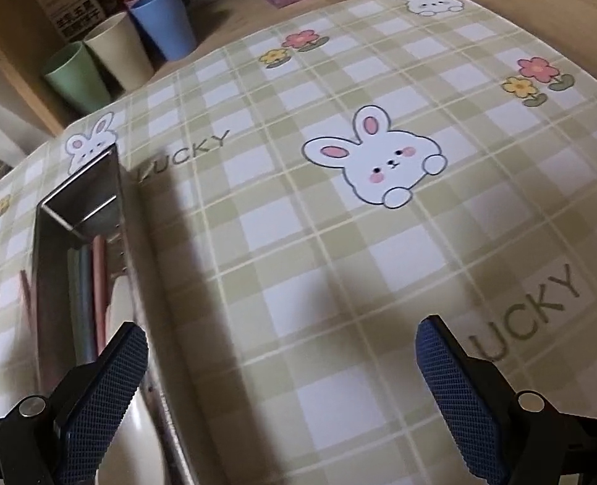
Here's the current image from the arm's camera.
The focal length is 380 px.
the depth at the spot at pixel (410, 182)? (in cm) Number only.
23.6
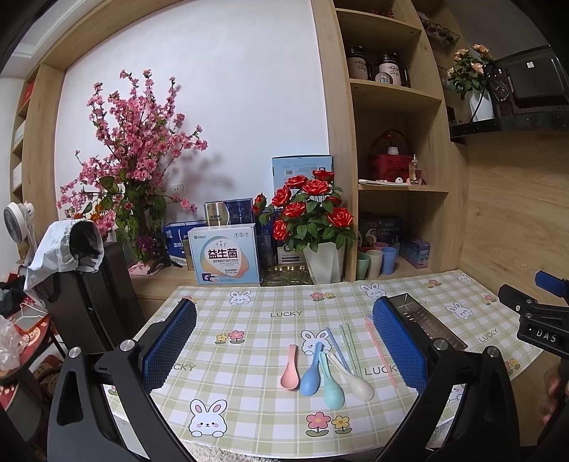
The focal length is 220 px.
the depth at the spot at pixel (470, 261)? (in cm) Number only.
67.5
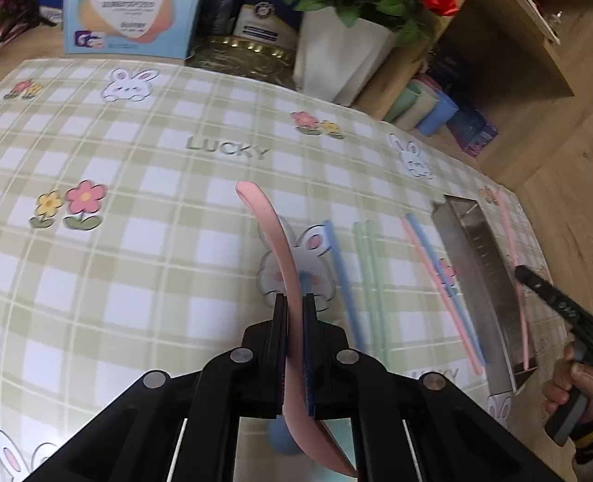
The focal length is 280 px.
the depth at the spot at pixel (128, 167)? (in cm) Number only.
23.6
